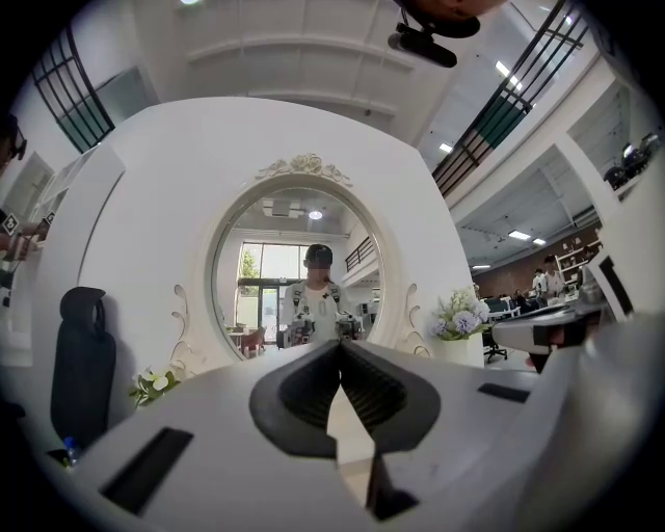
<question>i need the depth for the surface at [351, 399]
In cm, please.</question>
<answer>I'd estimate 9.1 cm.</answer>
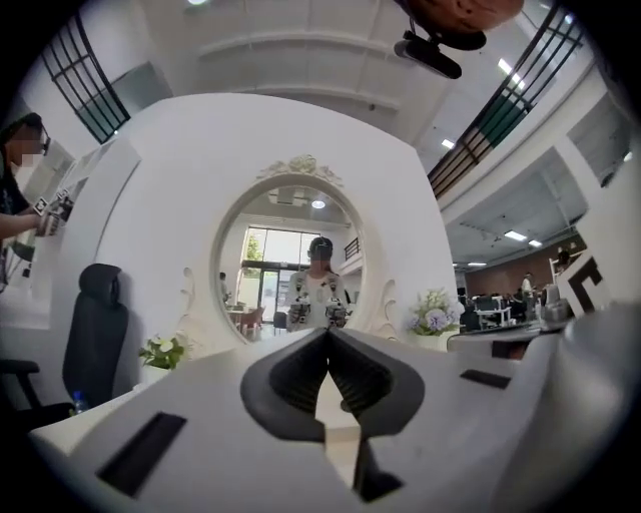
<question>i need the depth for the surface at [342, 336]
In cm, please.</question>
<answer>I'd estimate 9.3 cm.</answer>
